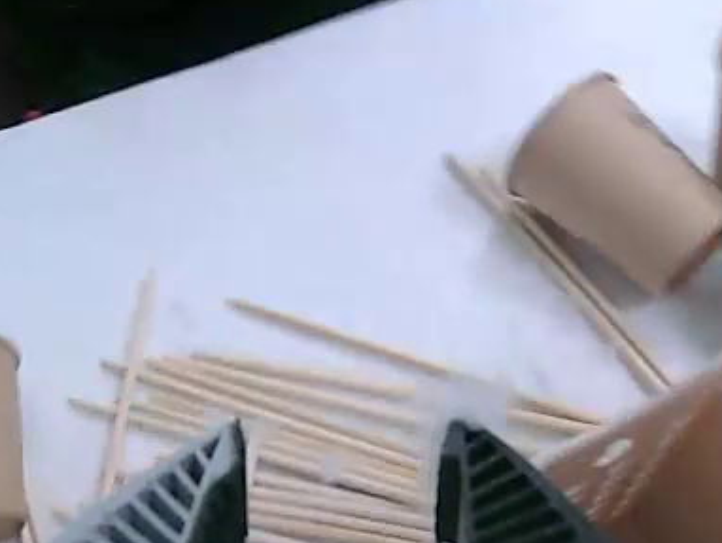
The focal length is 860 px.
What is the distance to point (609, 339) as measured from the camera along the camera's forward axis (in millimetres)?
381

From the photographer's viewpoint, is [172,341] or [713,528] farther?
[172,341]

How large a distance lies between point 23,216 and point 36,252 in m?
0.024

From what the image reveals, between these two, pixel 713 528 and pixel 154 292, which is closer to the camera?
pixel 713 528

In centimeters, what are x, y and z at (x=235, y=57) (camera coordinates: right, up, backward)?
(-6.9, 11.7, -46.7)

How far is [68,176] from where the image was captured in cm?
43.6

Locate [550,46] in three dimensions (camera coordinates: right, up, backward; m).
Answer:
(0.097, 0.116, -0.455)

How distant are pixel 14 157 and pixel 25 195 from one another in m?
0.026

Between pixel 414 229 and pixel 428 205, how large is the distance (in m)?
0.015

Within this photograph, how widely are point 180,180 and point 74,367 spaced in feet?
0.360

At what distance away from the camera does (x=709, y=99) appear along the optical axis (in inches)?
17.11

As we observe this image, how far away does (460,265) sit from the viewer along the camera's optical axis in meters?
0.402

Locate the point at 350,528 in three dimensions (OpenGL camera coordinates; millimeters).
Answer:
(-4, -102, -342)

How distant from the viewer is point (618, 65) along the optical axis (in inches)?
17.58

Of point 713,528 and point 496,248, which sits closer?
point 713,528

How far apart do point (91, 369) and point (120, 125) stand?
0.458 feet

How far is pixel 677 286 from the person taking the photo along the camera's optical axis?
1.267 ft

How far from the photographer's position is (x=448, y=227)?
1.349 ft

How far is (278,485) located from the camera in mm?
351

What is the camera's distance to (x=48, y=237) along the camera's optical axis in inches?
16.54

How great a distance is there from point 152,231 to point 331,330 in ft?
0.349
